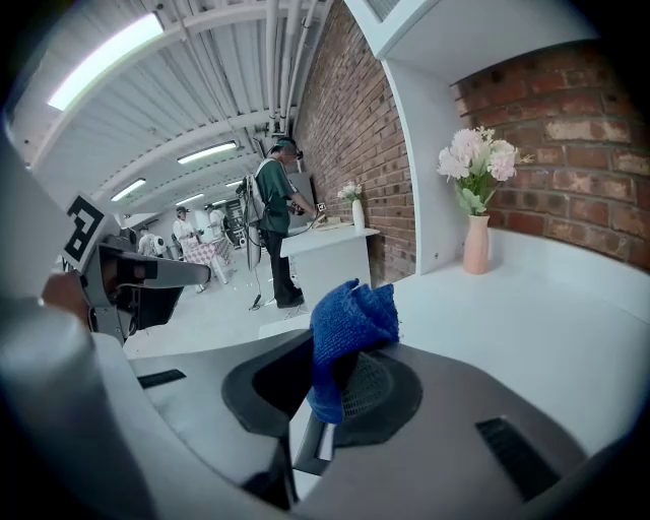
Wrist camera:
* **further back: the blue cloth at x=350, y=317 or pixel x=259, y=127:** Pixel x=259, y=127
